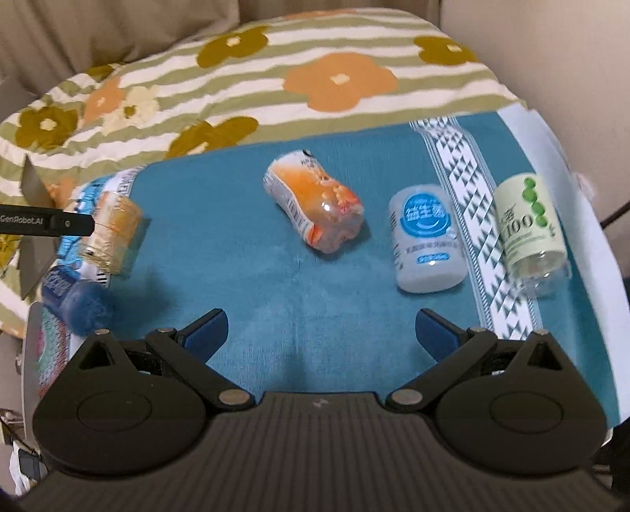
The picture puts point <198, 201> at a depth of 31.8 cm.
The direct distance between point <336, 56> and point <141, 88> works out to 69.8 cm.
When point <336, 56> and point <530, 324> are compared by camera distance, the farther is point <336, 56>.
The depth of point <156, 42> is 97.8 cm.
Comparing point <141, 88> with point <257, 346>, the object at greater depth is point <141, 88>.
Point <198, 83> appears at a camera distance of 76.5 cm.
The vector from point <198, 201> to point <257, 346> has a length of 18.0 cm.
